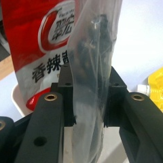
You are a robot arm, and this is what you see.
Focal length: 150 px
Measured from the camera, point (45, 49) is 0.18 meters away.
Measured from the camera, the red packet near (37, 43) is 0.16 meters away.
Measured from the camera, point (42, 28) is 0.15 meters away.
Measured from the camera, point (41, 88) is 0.21 meters away.
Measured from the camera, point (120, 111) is 0.09 meters away.
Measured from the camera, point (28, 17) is 0.13 meters away.
